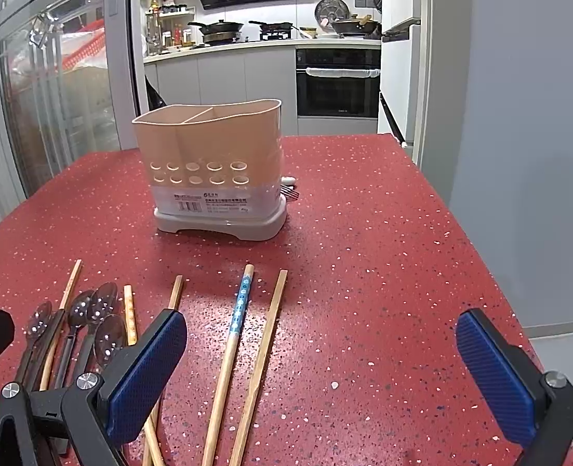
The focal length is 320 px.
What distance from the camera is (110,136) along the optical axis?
2.844 ft

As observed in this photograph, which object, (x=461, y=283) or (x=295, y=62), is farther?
(x=295, y=62)

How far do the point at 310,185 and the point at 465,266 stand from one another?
243 millimetres

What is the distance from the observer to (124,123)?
683 mm

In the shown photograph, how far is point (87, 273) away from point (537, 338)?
3.800 feet

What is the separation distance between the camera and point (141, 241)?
0.350 metres

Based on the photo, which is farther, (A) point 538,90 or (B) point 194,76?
(B) point 194,76

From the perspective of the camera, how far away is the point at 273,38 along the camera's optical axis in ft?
6.426

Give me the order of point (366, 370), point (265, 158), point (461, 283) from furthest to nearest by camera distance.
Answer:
point (265, 158), point (461, 283), point (366, 370)

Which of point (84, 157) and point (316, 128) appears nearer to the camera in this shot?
point (84, 157)

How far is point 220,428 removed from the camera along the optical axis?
168mm

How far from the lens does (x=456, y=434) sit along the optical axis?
14.5 cm

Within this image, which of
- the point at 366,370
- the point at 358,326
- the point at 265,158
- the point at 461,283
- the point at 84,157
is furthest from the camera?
the point at 84,157

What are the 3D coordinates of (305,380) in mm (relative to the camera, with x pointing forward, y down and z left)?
(196, 97, -11)

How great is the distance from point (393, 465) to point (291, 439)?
0.062 metres

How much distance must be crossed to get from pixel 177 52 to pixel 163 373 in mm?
2370

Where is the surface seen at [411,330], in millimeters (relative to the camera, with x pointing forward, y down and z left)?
(221, 75, -93)

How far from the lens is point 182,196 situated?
330mm

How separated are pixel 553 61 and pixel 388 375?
0.602 meters

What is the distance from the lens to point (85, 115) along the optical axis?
0.784 metres

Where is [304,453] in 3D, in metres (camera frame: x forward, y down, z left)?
(0.152, 0.127, -0.007)

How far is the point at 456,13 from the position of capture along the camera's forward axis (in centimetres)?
37.4

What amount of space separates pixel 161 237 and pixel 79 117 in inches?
28.66
